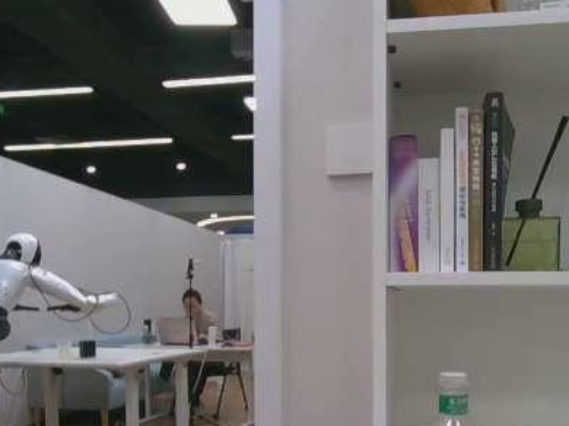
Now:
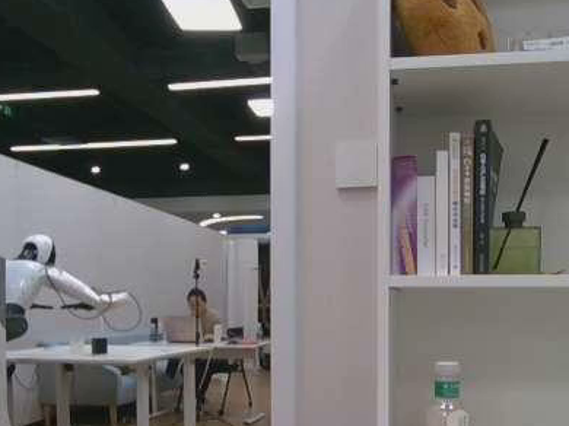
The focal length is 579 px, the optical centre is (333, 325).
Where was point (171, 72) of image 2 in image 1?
[166, 69]
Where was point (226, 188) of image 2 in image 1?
[225, 189]
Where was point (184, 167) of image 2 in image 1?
[181, 166]
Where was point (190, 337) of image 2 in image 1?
[184, 339]
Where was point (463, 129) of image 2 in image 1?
[471, 103]
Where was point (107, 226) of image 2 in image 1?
[100, 226]
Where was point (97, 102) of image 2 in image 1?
[91, 100]
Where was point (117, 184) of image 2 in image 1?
[113, 184]
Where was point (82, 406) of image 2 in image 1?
[72, 410]
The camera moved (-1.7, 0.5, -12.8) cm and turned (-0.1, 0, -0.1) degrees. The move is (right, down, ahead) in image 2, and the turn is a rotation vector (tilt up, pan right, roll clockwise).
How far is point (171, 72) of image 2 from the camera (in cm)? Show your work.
Match in image 1: (166, 69)
Lens distortion: small
Without the rotation = (166, 69) rotated by (0.1, 0, 0.1) degrees = (166, 67)
Disparity in x = 166 - 171 = -5 px, too small to triangulate
Depth ≈ 612.6 cm
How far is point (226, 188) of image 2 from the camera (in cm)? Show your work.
Match in image 1: (225, 189)
Lens distortion: small
Without the rotation = (225, 189) rotated by (0.1, 0, 0.1) degrees = (225, 188)
Disparity in x = 225 - 226 = -1 px, too small to triangulate
Depth ≈ 672.0 cm
